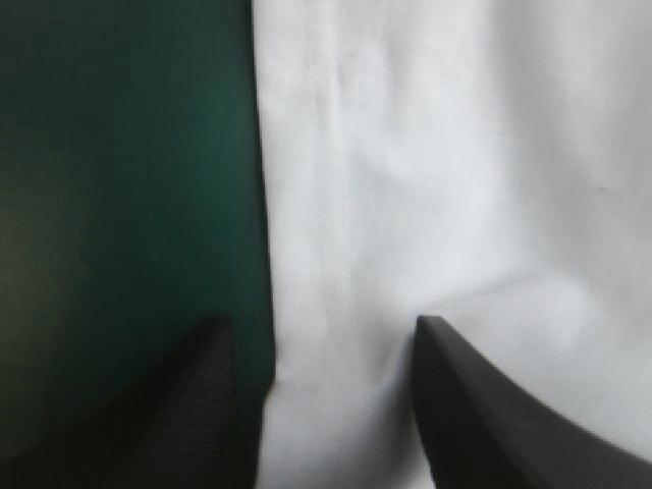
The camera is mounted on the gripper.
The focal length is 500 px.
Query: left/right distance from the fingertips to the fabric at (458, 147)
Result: 1.4 inches to the right.
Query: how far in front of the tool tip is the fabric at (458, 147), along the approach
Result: 1.1 inches.
